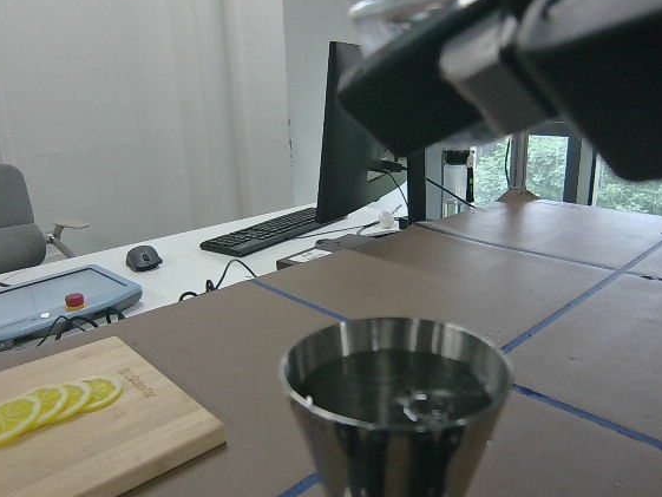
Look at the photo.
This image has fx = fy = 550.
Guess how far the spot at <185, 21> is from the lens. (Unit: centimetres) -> Roughly 262.9 cm.
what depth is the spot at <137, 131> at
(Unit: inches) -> Its depth is about 104.4 in.
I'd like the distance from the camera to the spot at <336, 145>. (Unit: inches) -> Somewhere near 39.0 in.
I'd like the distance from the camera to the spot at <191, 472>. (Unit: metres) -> The depth is 0.426 m.
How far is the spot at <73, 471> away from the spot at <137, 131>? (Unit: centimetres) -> My estimate is 246.9 cm.
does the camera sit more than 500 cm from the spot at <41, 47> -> No
